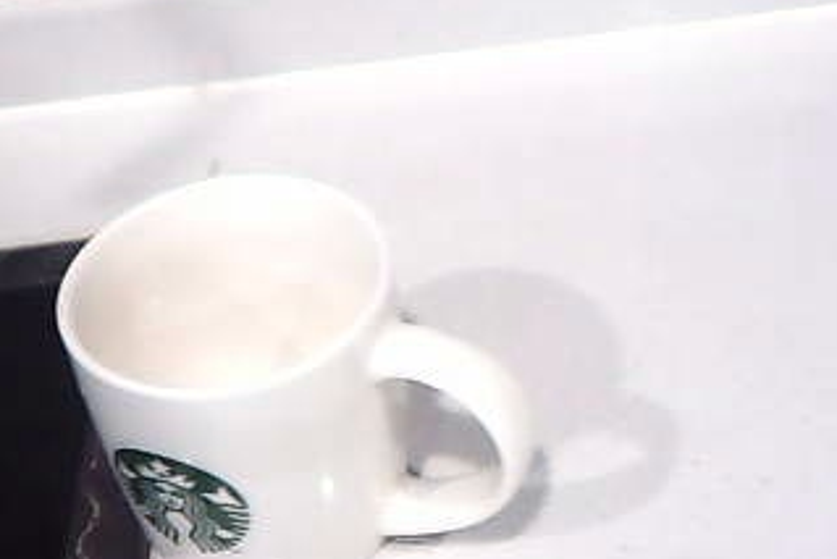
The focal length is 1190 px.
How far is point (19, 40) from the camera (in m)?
0.54
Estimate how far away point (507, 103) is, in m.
0.53
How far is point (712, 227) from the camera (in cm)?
44.9
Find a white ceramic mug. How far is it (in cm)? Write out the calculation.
Pixel: (234, 337)
Endpoints: (207, 182), (372, 554)
Size in the image = √((372 - 207)² + (554 - 182)²) = 407 px
True size ≈ 11.5 cm
Distance from the camera = focal length × true size / size in the image = 1190 × 11.5 / 407 = 33.6 cm
